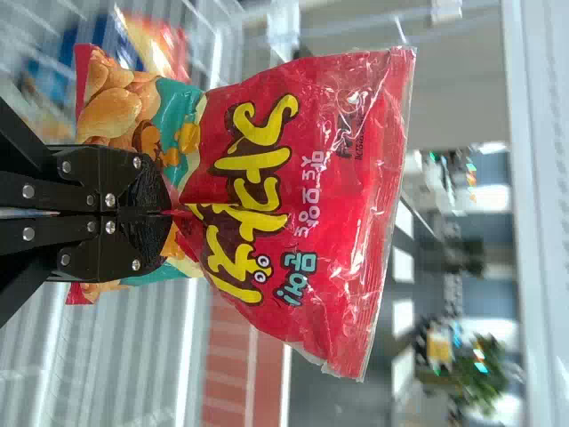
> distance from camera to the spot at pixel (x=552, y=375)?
25.3 centimeters
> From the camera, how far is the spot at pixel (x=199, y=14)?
46.9 centimeters
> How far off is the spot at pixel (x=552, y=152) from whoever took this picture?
27.8 centimeters
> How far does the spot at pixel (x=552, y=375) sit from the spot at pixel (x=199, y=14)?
54.2 centimeters
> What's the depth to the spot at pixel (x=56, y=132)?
39.3 centimeters
